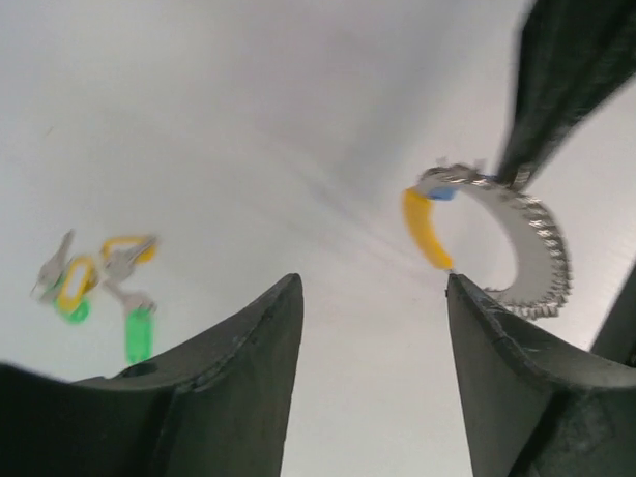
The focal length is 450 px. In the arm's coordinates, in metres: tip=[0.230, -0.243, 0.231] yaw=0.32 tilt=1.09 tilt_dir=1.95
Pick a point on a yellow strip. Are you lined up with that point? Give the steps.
Yellow strip: pixel (417, 203)
Spot straight below the gripper: (409, 306)
Gap right in the picture ~ 0.012 m
Gap up in the picture ~ 0.050 m
Picture right, in the arm's axes = (cos(yaw), sin(yaw)) = (cos(0.32), sin(0.32)) = (0.949, 0.315)
Picture up, in the arm's axes = (-sin(yaw), cos(yaw)) = (-0.315, 0.949)
Move = gap right * picture right + gap up * picture up = 0.012 * (0.949, 0.315) + 0.050 * (-0.315, 0.949) = (-0.004, 0.051) m
New position = tip + move = (0.230, -0.243) + (-0.004, 0.051) = (0.226, -0.192) m
Length of the move = sqrt((-0.004)**2 + 0.051**2) = 0.051 m
Lined up (within 0.02 m)? 0.051 >= 0.02, so no
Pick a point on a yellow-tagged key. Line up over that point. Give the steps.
Yellow-tagged key: pixel (79, 282)
Spot straight below the gripper: (409, 306)
Gap right in the picture ~ -0.293 m
Gap up in the picture ~ 0.023 m
Picture right, in the arm's axes = (cos(yaw), sin(yaw)) = (cos(0.32), sin(0.32)) = (0.949, 0.315)
Picture up, in the arm's axes = (-sin(yaw), cos(yaw)) = (-0.315, 0.949)
Move = gap right * picture right + gap up * picture up = -0.293 * (0.949, 0.315) + 0.023 * (-0.315, 0.949) = (-0.285, -0.070) m
New position = tip + move = (0.230, -0.243) + (-0.285, -0.070) = (-0.055, -0.313) m
Length of the move = sqrt((-0.285)**2 + (-0.070)**2) = 0.293 m
Lined up to begin with (within 0.02 m)? 0.293 >= 0.02, so no
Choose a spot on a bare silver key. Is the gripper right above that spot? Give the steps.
Bare silver key: pixel (119, 265)
Spot straight below the gripper: (409, 306)
Gap right in the picture ~ -0.258 m
Gap up in the picture ~ 0.038 m
Picture right, in the arm's axes = (cos(yaw), sin(yaw)) = (cos(0.32), sin(0.32)) = (0.949, 0.315)
Picture up, in the arm's axes = (-sin(yaw), cos(yaw)) = (-0.315, 0.949)
Move = gap right * picture right + gap up * picture up = -0.258 * (0.949, 0.315) + 0.038 * (-0.315, 0.949) = (-0.257, -0.045) m
New position = tip + move = (0.230, -0.243) + (-0.257, -0.045) = (-0.027, -0.288) m
Length of the move = sqrt((-0.257)**2 + (-0.045)**2) = 0.261 m
Lined up (within 0.02 m)? 0.261 >= 0.02, so no
